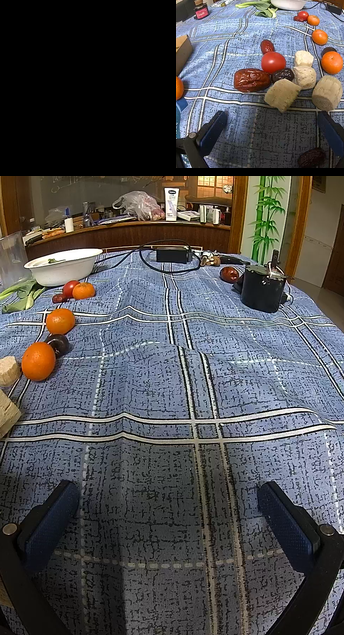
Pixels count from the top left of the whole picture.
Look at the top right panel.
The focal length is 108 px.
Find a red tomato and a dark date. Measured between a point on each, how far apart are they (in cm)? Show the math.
Red tomato: at (273, 62), depth ≈ 13.1 cm
Dark date: at (282, 75), depth ≈ 11.9 cm
Difference across the image ≈ 1.9 cm
Depth difference = 13.1 - 11.9 = 1.2 cm
Total distance = √(difference across the image² + depth difference²) = √(1.9² + 1.2²) = 2.2 cm
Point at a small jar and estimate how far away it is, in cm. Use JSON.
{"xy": [201, 11], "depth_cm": 28.9}
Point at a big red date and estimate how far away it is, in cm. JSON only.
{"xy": [252, 79], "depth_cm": 11.5}
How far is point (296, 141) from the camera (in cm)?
9.5
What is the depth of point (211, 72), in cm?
14.8
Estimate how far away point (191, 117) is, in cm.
10.3
